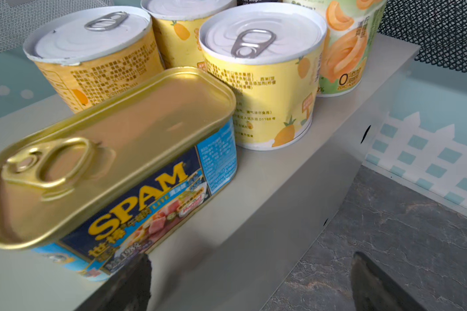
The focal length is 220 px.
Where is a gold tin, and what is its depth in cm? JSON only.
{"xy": [91, 190], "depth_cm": 8.0}
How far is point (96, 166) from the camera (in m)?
0.088
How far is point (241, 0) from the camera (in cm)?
19.4
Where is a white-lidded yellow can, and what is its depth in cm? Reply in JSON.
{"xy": [93, 51], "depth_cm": 12.9}
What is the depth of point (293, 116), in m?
0.139
